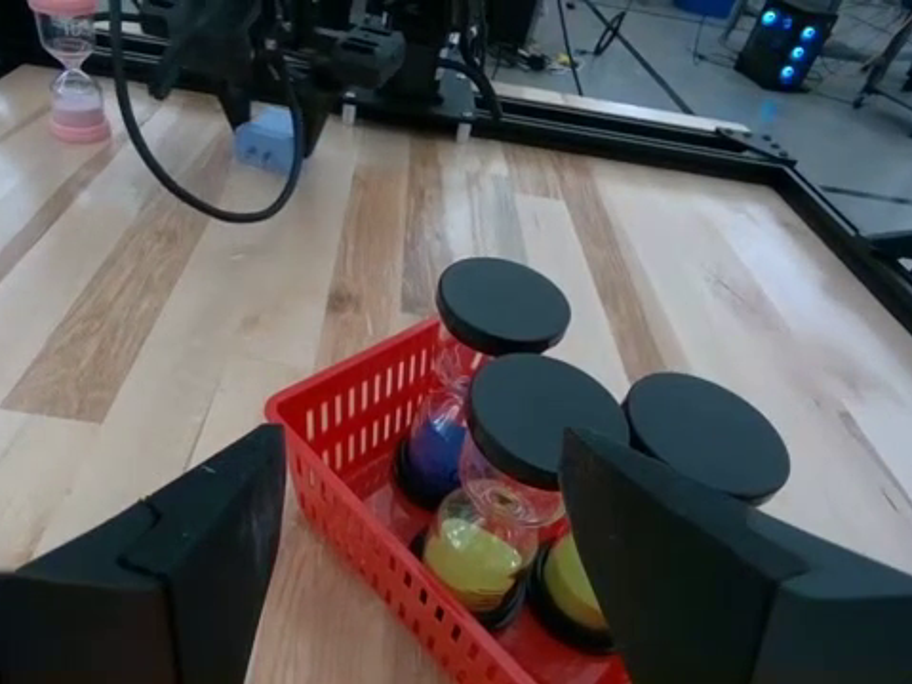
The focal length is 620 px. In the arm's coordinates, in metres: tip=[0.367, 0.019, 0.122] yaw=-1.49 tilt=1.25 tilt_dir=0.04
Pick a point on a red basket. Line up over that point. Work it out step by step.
Red basket: pixel (366, 429)
Going straight down, the gripper lands: below the picture
Error right in the picture ≈ 0.005 m
Error up in the picture ≈ 0.111 m
Picture right, in the arm's axes = (cos(yaw), sin(yaw)) = (cos(-1.49), sin(-1.49)) = (0.081, -0.997)
Picture up, in the arm's axes = (-sin(yaw), cos(yaw)) = (0.997, 0.081)
Move = error right * picture right + error up * picture up = 0.005 * (0.081, -0.997) + 0.111 * (0.997, 0.081) = (0.111, 0.004) m
Goal = tip + move = (0.367, 0.019) + (0.111, 0.004) = (0.478, 0.023) m
Length of the move = sqrt(0.111^2 + 0.004^2) = 0.111 m
Lined up to begin with (within 0.02 m)? 0.111 >= 0.02, so no
